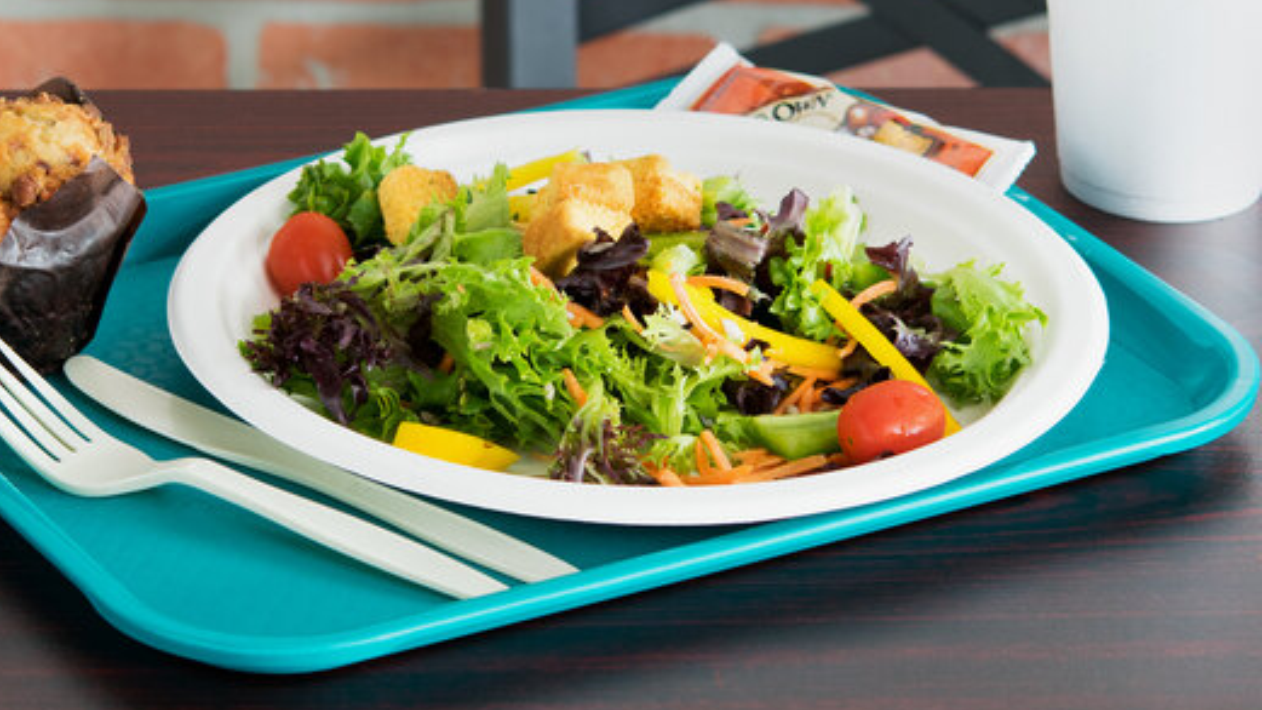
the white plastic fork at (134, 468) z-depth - 0.766 m
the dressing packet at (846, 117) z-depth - 0.979 m
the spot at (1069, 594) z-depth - 0.745 m
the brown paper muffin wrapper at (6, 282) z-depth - 0.808 m
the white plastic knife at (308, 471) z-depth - 0.772 m
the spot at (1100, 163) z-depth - 0.976 m
